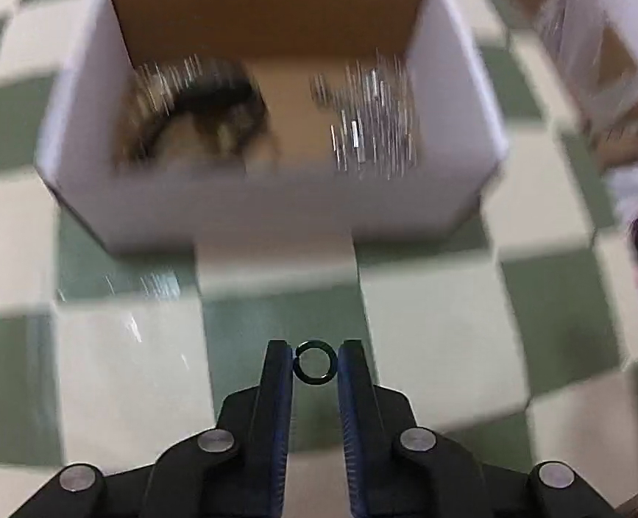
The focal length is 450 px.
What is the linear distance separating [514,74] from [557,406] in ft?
0.716

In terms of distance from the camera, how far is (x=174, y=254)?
0.211m

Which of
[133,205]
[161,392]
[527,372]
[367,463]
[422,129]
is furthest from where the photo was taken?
[422,129]

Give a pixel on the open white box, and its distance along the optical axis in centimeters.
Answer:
(279, 206), 18.1 centimeters

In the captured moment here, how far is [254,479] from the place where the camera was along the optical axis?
0.069m

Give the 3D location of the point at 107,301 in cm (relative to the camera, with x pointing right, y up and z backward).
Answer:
(-10.1, -2.1, -20.0)

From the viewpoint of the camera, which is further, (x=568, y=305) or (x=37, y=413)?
(x=568, y=305)

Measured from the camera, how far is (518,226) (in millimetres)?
237

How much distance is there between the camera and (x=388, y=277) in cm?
21.9

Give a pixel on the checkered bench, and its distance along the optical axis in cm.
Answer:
(426, 303), 21.7 cm

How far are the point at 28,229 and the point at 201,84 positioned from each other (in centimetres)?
12.1

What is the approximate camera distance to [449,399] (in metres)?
0.203

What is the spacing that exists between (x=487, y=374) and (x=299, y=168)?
138 millimetres

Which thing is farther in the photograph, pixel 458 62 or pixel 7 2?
pixel 7 2

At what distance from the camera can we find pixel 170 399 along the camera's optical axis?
7.47 inches

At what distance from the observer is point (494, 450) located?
196mm

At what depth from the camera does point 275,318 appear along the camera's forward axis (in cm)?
20.7

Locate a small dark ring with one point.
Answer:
(312, 362)

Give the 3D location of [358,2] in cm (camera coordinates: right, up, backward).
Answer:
(2.2, 13.8, -21.5)

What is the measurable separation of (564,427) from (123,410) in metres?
0.221
